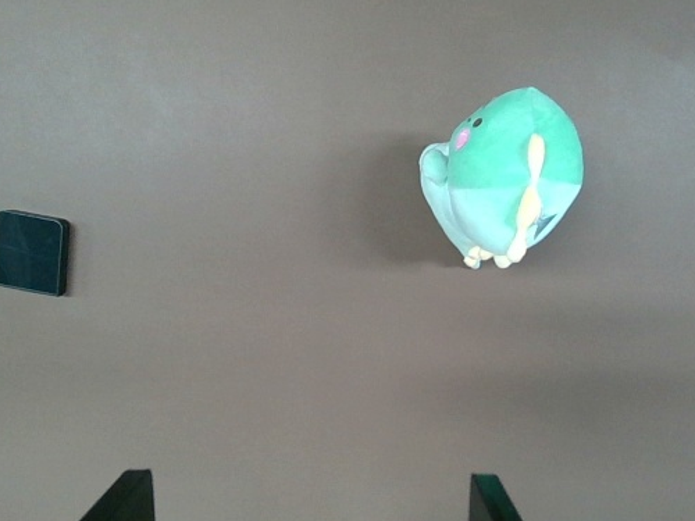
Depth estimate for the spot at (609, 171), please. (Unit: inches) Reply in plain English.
The spot at (609, 171) lies at roughly 21.9 inches from the camera.
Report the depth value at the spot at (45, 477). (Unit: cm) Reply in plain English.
The depth of the spot at (45, 477) is 62.6 centimetres.
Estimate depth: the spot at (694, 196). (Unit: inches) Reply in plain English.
Relative to the camera, the spot at (694, 196) sits at a depth of 21.8 inches.
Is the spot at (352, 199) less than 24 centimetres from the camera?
No.
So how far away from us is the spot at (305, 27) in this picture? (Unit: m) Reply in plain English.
The depth of the spot at (305, 27) is 0.555 metres.
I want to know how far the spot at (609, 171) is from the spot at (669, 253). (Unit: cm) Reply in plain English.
The distance of the spot at (609, 171) from the spot at (669, 253) is about 10.9 centimetres.
